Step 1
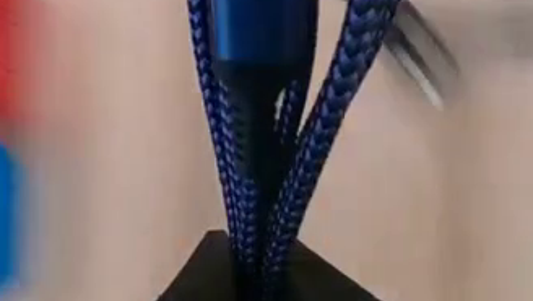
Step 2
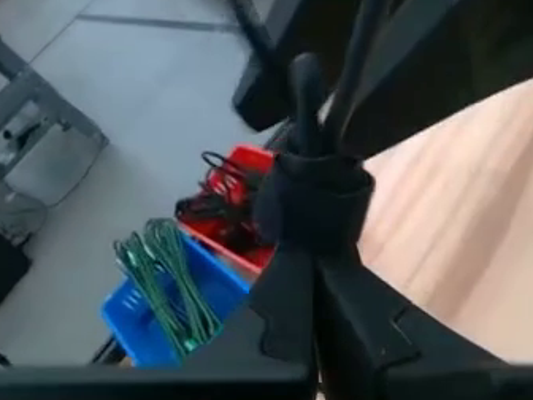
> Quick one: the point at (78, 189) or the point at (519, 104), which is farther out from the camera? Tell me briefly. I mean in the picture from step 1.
The point at (78, 189) is the more distant one.
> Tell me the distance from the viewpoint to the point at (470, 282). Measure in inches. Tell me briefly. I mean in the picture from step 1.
Roughly 10.9 inches from the viewpoint.
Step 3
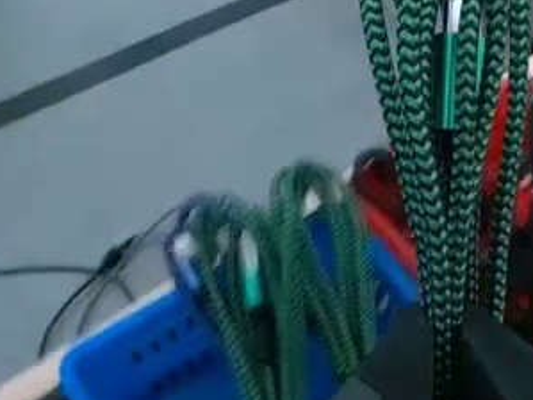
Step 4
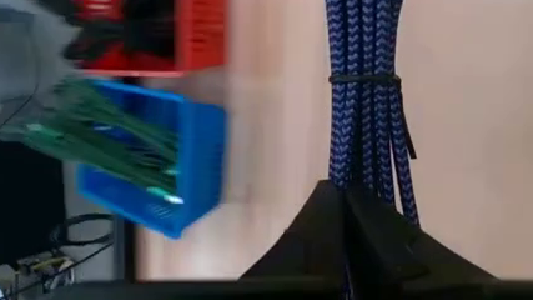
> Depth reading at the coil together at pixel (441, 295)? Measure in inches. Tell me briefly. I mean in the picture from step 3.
The depth is 3.6 inches.
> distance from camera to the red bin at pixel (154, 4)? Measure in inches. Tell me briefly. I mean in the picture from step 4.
Close to 13.3 inches.
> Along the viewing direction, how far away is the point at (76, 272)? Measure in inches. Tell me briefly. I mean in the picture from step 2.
Estimated at 88.8 inches.
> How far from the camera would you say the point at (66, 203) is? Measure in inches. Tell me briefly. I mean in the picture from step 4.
Its depth is about 94.8 inches.
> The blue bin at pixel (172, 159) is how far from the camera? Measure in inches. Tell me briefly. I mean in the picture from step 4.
The blue bin at pixel (172, 159) sits about 13.4 inches away.
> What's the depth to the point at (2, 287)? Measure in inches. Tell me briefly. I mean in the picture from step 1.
That's 11.5 inches.
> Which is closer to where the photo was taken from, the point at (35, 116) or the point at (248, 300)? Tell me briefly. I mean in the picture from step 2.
The point at (248, 300) is in front.
